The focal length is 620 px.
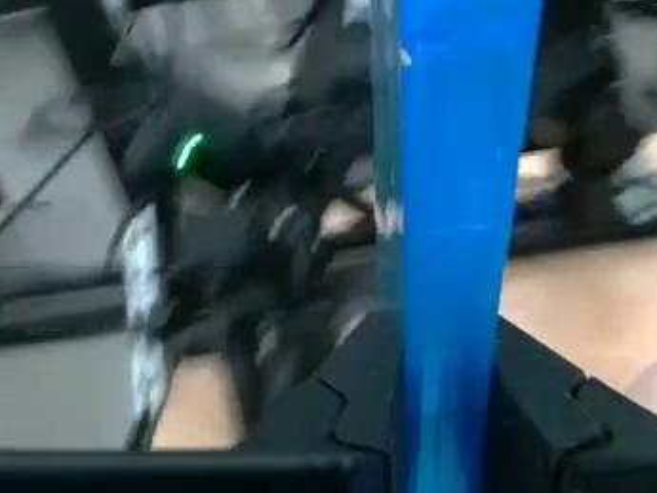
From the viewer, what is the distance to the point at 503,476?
7.7 cm

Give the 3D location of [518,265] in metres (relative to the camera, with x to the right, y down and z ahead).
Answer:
(0.158, 0.016, 0.505)

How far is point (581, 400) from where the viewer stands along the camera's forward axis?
68mm

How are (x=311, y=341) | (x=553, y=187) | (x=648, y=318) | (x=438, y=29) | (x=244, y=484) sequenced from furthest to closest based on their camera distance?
(x=553, y=187), (x=648, y=318), (x=311, y=341), (x=438, y=29), (x=244, y=484)

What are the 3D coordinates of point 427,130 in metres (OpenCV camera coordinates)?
(0.010, -0.012, 0.064)

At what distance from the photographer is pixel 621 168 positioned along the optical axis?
49.5 cm

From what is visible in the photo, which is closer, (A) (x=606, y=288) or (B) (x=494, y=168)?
(B) (x=494, y=168)

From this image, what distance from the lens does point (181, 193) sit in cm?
32.3

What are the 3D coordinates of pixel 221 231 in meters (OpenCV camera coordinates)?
(-0.052, -0.008, 0.311)

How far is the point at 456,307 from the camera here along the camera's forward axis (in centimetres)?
7.4

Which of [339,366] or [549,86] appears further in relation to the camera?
[549,86]

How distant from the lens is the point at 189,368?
1.613 ft

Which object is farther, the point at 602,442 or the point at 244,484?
the point at 602,442

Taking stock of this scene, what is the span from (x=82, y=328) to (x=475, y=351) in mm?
549

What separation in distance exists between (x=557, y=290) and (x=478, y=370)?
423mm

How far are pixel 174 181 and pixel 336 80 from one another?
123mm

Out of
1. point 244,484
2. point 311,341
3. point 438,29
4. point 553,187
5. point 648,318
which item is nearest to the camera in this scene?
point 244,484

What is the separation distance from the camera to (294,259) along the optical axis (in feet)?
1.169

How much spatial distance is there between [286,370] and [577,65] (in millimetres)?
293

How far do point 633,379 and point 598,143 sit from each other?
7.21 inches

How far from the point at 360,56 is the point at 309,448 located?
34.5cm

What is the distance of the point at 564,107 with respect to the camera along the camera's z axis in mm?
446

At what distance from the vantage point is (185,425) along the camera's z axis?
443mm
